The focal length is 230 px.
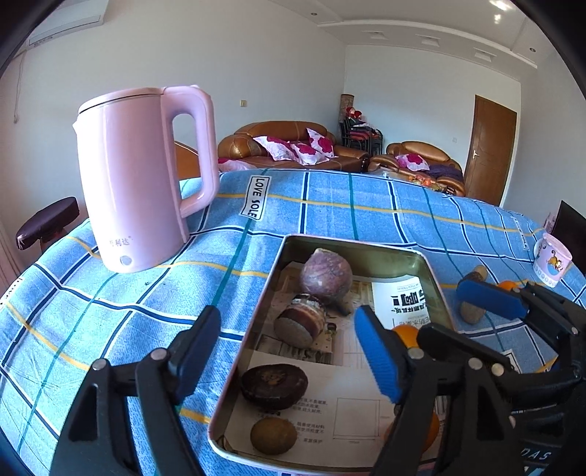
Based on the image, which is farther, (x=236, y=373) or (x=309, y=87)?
(x=309, y=87)

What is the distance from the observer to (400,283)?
0.226 metres

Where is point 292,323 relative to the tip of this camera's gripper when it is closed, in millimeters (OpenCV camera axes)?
(5, 17, 24)

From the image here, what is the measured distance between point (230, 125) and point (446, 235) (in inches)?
101.43

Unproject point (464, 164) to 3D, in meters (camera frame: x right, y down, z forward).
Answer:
(3.163, -1.533, 2.808)

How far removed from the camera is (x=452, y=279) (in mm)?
237

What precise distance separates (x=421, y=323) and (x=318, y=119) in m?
3.929

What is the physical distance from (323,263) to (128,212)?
219 mm

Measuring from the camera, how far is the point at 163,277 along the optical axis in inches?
8.82

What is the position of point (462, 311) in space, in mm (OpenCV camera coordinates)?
(195, 68, 185)

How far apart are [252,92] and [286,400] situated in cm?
297.7

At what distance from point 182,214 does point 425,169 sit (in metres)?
3.467

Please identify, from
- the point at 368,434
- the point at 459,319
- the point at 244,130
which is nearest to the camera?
the point at 368,434

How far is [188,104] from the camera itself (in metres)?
0.200

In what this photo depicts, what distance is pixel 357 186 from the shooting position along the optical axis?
0.368 metres

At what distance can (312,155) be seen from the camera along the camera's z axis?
238.4cm

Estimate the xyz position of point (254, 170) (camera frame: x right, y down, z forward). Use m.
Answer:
(-0.058, -0.146, 0.387)

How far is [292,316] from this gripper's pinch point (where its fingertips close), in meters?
0.029

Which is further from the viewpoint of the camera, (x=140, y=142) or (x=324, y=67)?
(x=324, y=67)

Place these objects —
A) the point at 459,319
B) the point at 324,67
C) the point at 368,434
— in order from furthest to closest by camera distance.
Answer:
the point at 324,67
the point at 459,319
the point at 368,434

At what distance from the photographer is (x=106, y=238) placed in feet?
0.677

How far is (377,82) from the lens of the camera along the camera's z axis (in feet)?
10.143

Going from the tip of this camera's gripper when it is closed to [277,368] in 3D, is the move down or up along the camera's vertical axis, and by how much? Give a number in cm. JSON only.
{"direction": "down", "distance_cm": 4.1}

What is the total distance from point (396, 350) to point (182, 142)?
7.948 feet

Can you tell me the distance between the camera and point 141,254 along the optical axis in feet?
0.748

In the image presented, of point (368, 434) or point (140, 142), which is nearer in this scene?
point (368, 434)

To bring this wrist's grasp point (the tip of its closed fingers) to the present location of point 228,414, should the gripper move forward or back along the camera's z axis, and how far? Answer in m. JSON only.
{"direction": "back", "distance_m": 0.023}
